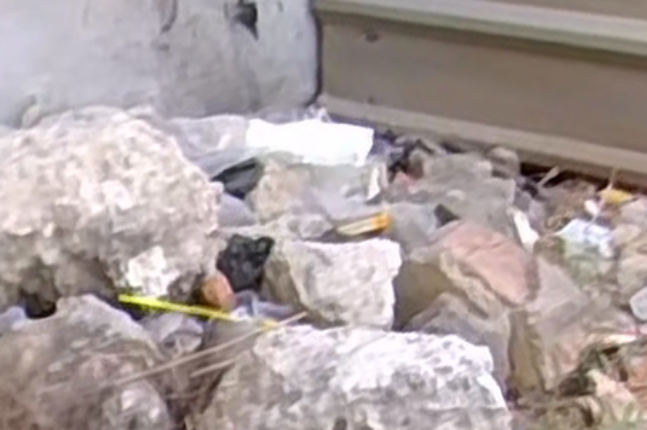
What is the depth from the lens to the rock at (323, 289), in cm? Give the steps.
Opposite edges: (263, 273), (394, 285)
True span parallel to the image plane ≈ 18.1 cm
Apparent span = sqrt((394 - 263)^2 + (285 - 273)^2) = 132 px
Focal length ≈ 1140 px
Depth = focal length * true span / apparent span = 1140 * 18.1 / 132 = 156.3 cm
